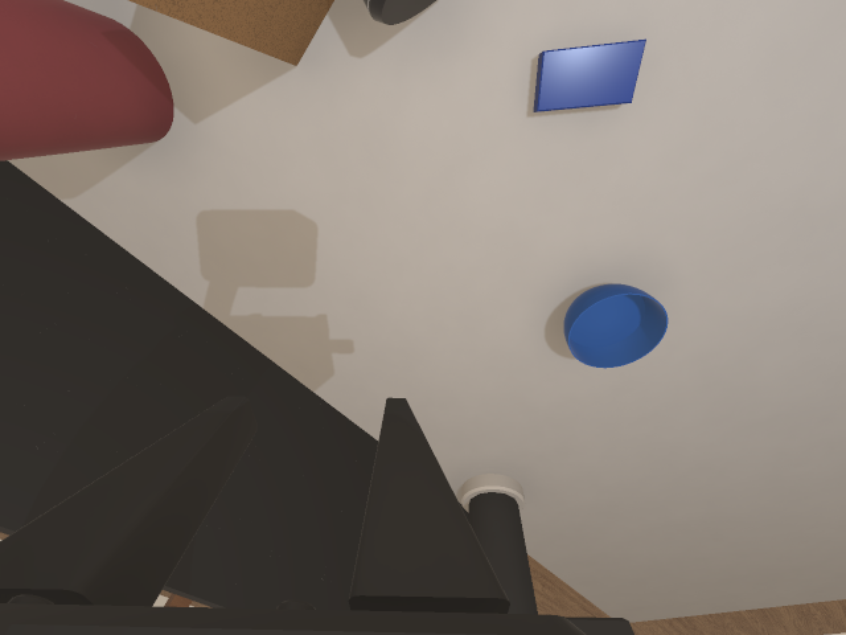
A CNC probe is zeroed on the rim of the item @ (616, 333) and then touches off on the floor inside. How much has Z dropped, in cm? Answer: 2.4 cm
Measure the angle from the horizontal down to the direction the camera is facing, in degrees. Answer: 57°
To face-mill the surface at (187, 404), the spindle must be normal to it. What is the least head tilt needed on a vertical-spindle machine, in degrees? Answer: 90°
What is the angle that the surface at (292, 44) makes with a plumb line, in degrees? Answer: 0°
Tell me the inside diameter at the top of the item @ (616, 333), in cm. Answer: 7.3 cm
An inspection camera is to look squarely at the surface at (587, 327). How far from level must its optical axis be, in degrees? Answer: 90°
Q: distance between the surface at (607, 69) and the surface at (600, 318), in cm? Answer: 18.1 cm
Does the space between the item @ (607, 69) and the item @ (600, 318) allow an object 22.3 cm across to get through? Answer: no
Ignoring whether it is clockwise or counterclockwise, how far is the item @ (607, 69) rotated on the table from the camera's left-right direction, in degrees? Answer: 4°
